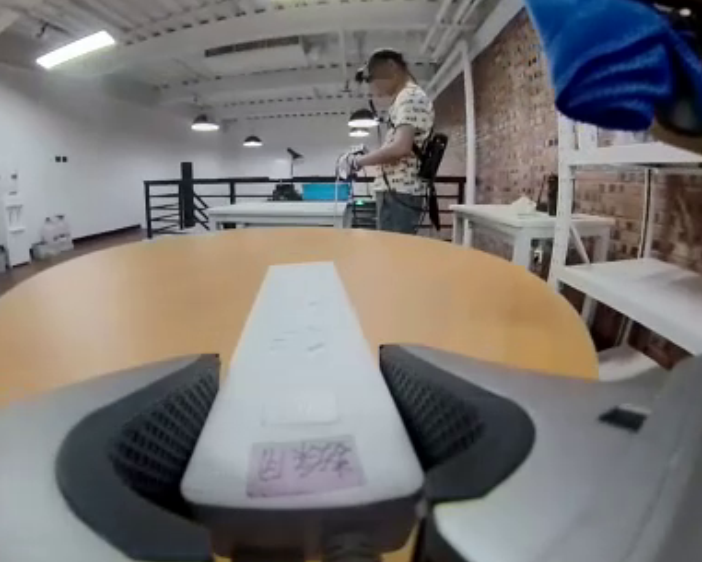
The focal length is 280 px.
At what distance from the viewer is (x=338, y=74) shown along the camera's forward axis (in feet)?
11.261

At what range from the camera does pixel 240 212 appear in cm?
139.3

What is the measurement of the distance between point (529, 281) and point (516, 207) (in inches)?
43.22

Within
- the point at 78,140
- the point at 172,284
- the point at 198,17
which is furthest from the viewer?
the point at 78,140

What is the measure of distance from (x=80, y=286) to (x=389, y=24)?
3.331 metres

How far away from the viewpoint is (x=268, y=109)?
4006 mm

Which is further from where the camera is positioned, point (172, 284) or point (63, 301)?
point (172, 284)

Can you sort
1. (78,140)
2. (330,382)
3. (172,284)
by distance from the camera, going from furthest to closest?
(78,140) → (172,284) → (330,382)

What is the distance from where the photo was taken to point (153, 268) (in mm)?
471

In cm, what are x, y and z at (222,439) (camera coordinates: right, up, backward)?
(-3.1, -4.3, -6.6)

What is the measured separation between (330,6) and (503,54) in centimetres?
182.5

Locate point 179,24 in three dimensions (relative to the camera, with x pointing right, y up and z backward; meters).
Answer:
(-1.823, 2.826, -1.858)

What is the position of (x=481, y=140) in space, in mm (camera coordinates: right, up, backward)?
(1605, 1551, -2952)

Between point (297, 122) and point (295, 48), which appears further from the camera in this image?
point (297, 122)

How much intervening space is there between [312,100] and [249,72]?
3.989ft

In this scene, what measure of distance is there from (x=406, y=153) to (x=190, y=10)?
2895mm

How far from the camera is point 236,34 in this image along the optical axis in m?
2.068

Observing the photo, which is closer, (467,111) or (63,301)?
(63,301)

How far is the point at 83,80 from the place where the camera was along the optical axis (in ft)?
6.422

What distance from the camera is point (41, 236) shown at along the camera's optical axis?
6.685 ft

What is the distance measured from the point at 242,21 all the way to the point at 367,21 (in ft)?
4.537

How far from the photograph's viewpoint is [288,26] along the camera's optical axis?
6.832 feet

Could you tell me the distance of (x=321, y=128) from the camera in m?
4.282
